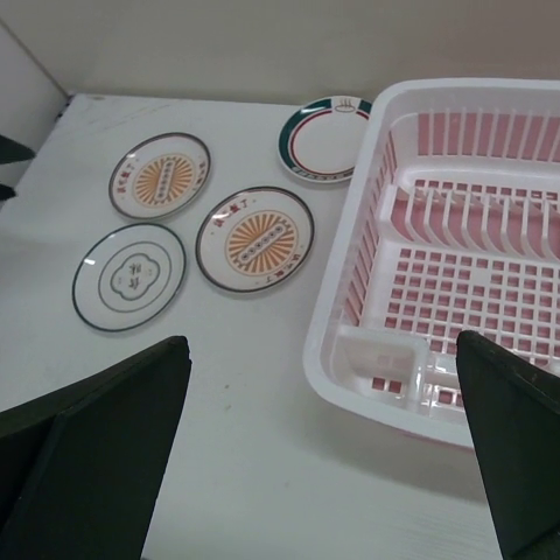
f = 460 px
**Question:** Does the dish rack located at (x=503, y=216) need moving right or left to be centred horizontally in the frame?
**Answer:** Left

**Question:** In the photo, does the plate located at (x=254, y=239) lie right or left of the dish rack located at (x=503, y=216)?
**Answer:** Left

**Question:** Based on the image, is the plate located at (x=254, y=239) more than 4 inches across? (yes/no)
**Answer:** Yes

